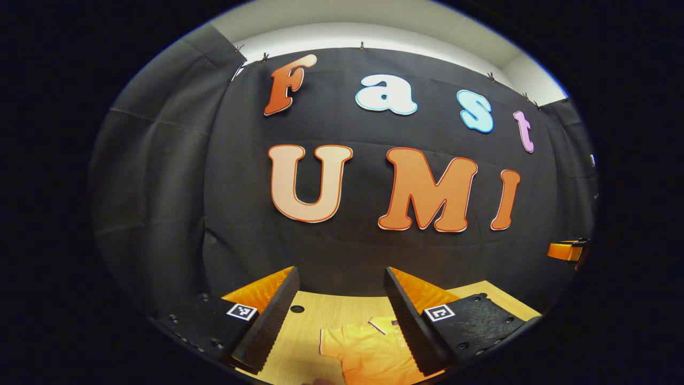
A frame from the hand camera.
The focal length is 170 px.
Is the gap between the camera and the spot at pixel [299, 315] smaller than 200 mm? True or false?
False

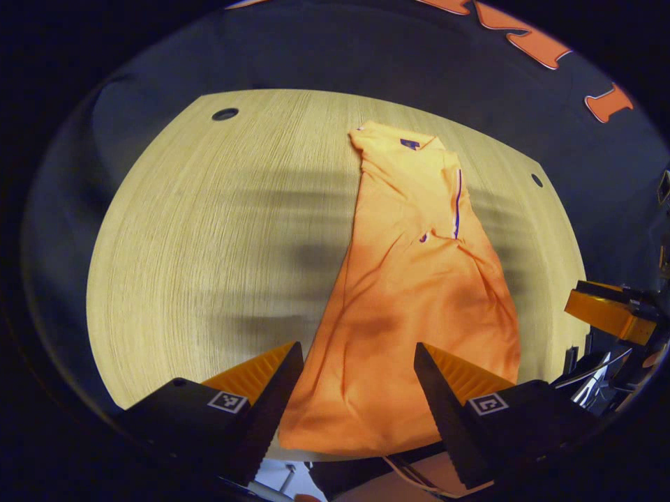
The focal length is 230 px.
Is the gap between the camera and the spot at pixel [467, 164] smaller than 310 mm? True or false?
False

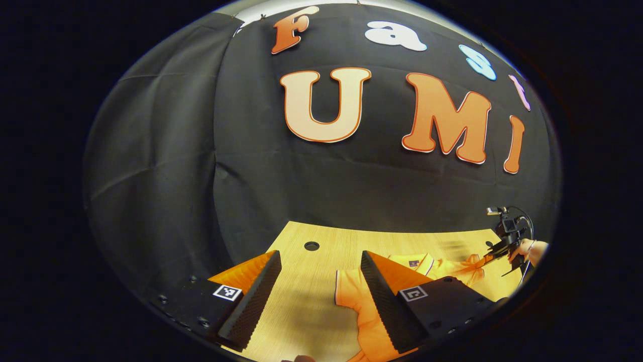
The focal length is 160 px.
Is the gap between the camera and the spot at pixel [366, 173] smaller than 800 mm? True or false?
True

